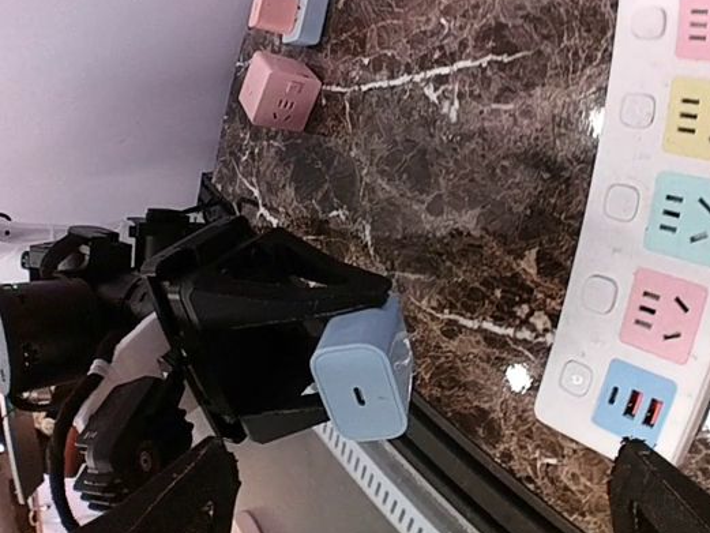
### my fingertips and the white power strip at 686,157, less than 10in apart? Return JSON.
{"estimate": true}

